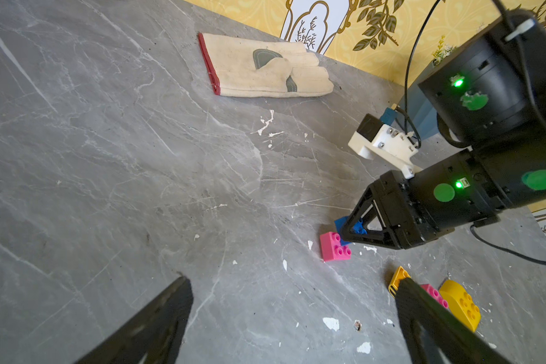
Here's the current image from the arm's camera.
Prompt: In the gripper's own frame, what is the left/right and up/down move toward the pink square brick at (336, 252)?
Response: right: 2.2 inches / down: 4.6 inches

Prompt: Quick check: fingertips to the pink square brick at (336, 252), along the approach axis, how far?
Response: 5.1 inches

